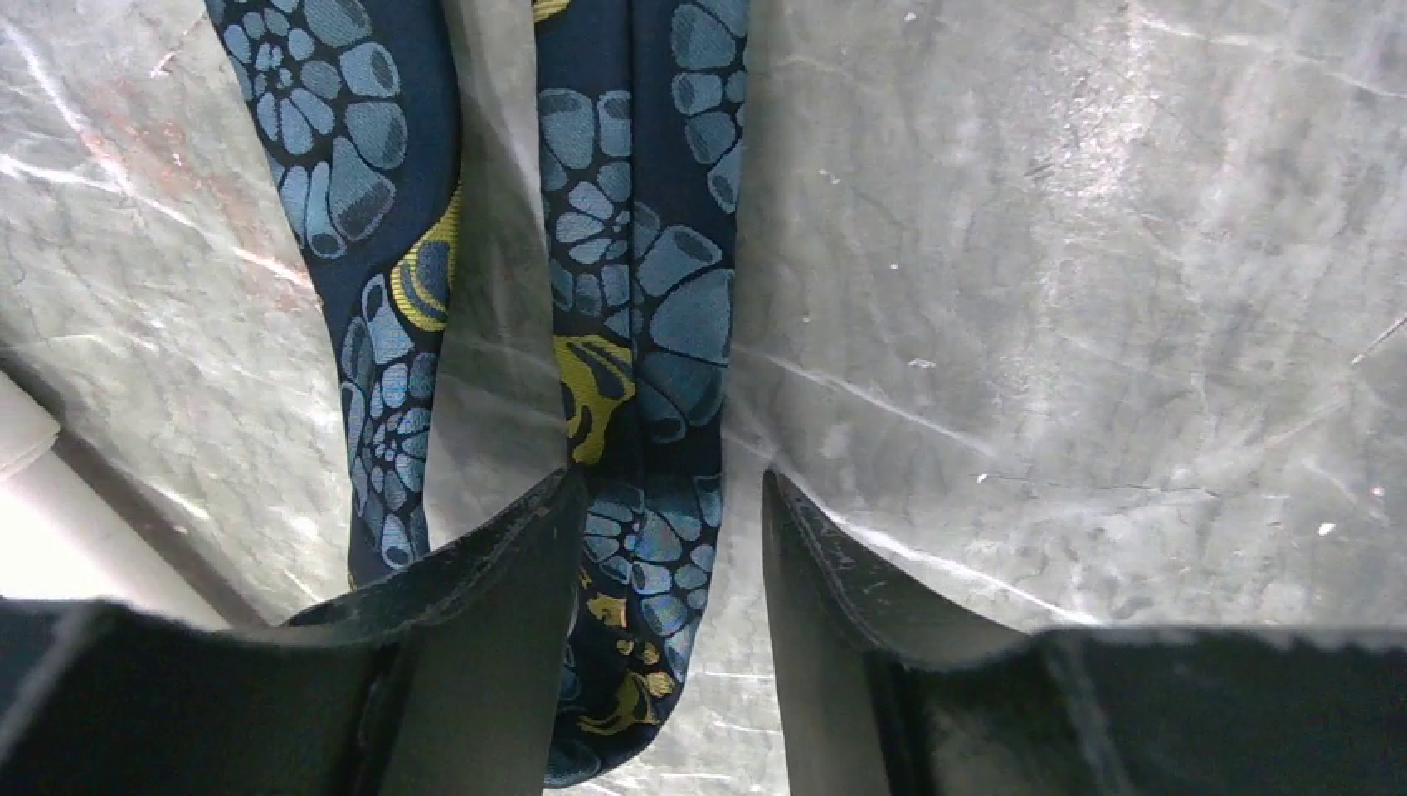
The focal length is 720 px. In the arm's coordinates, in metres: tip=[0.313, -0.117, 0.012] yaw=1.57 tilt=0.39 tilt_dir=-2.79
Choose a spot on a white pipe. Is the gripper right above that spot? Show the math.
White pipe: pixel (75, 556)
Spot straight below the gripper: (672, 486)
Offset right in the picture ≈ -0.132 m
Offset up in the picture ≈ -0.020 m
Picture right, in the arm's axes = (cos(yaw), sin(yaw)) = (cos(1.57), sin(1.57)) = (0.001, 1.000)
Picture up, in the arm's axes = (-sin(yaw), cos(yaw)) = (-1.000, 0.001)
Move = offset right × picture right + offset up × picture up = -0.132 × (0.001, 1.000) + (-0.020) × (-1.000, 0.001) = (0.020, -0.132) m
Goal = tip + move = (0.313, -0.117) + (0.020, -0.132) = (0.333, -0.249) m
Distance to move = √(0.020² + (-0.132)²) = 0.134 m
Lined up (within 0.02 m)? 0.134 ≥ 0.02, so no
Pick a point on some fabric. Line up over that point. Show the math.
Fabric: pixel (344, 65)
Spot straight below the gripper: (672, 486)
Offset right in the picture ≈ -0.049 m
Offset up in the picture ≈ 0.080 m
Picture right, in the arm's axes = (cos(yaw), sin(yaw)) = (cos(1.57), sin(1.57)) = (0.001, 1.000)
Picture up, in the arm's axes = (-sin(yaw), cos(yaw)) = (-1.000, 0.001)
Move = offset right × picture right + offset up × picture up = -0.049 × (0.001, 1.000) + 0.080 × (-1.000, 0.001) = (-0.080, -0.049) m
Goal = tip + move = (0.313, -0.117) + (-0.080, -0.049) = (0.233, -0.166) m
Distance to move = √((-0.080)² + (-0.049)²) = 0.094 m
Lined up to begin with (within 0.02 m)? 0.094 ≥ 0.02, so no
